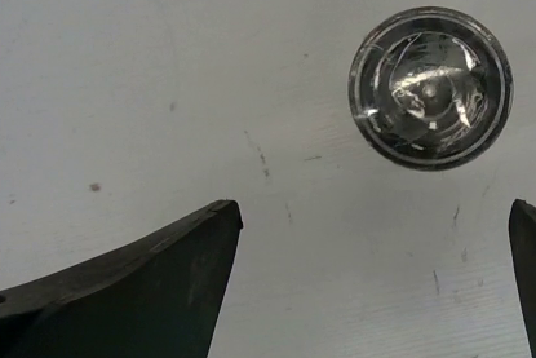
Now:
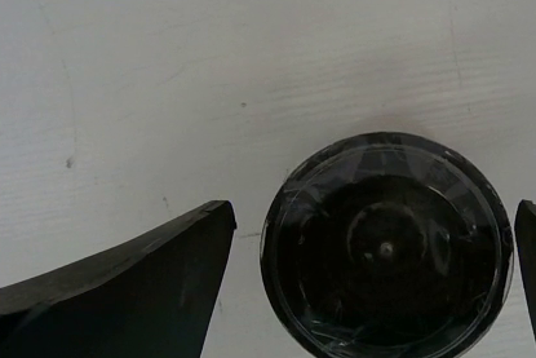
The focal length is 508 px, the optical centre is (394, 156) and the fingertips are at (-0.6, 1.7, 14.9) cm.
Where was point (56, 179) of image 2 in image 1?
[161, 120]
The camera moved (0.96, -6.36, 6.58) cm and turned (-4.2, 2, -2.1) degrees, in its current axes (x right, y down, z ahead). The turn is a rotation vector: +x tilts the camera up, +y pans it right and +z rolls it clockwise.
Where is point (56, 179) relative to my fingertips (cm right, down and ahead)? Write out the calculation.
Same point in image 1: (161, 120)
Lens distortion: small
Without the rotation = (161, 120) rotated by (4.2, -2, 2.1) degrees = (139, 72)
Disparity in y = 72 - 179 = -107 px
Pixels from centre = 72 - 156 = -84 px
Depth = (focal length × move down - pixels from centre × move ahead) / disparity = (508 × (-6.36) - (-84) × 6.58) / (-107) = (-3230.88 - (-552.72)) / (-107) = -2678.16 / (-107) = 25.0 cm
Right of the camera ≈ -16.9 cm
Down from the camera ≈ 1.1 cm
Offset = (right, down, depth) - fingertips = (-16.9, 1.1, 25.0) - (-0.6, 1.7, 14.9) = (-16.3, -0.6, 10.1) cm
Between the fingers? no
